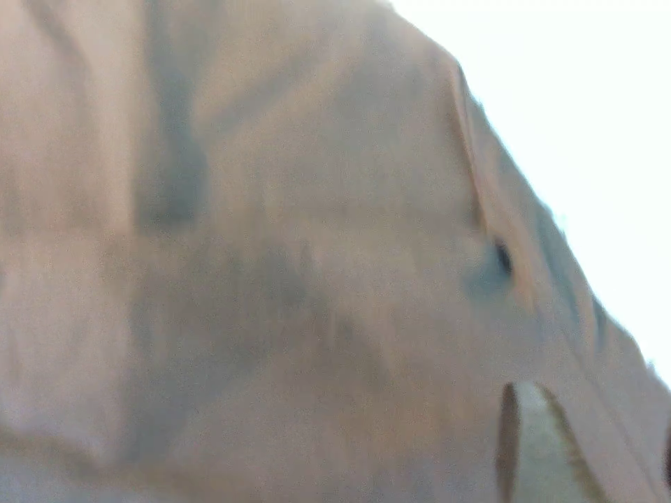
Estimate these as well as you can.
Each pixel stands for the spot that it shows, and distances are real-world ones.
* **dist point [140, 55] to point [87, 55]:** 1 in.
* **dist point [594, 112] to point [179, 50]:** 6 in.
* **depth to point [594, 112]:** 9 in.
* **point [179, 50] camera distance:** 10 in.
